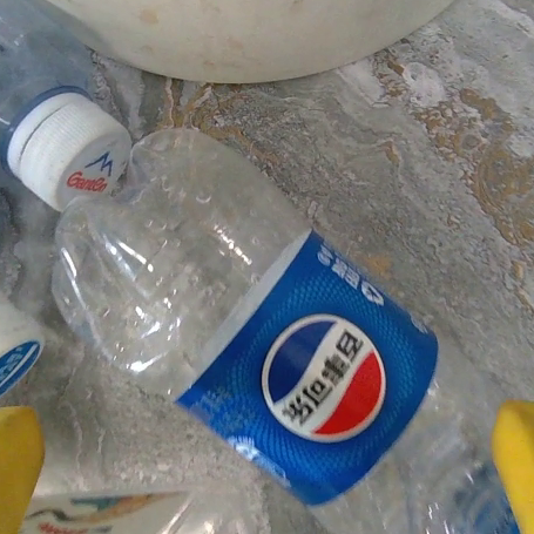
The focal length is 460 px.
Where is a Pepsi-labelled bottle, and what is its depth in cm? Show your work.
Pixel: (195, 276)
Edges: (228, 441), (370, 280)
Apparent size = sqrt((370 - 228)^2 + (441 - 280)^2) = 215 px
True size ≈ 5.1 cm
Depth = focal length * true size / apparent size = 460 * 5.1 / 215 = 10.9 cm
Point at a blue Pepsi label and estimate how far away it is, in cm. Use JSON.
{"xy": [320, 382], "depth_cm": 9.6}
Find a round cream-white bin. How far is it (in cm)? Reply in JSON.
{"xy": [216, 26], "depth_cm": 12.2}
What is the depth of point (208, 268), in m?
0.101
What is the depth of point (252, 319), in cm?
9.6
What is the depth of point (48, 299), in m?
0.161
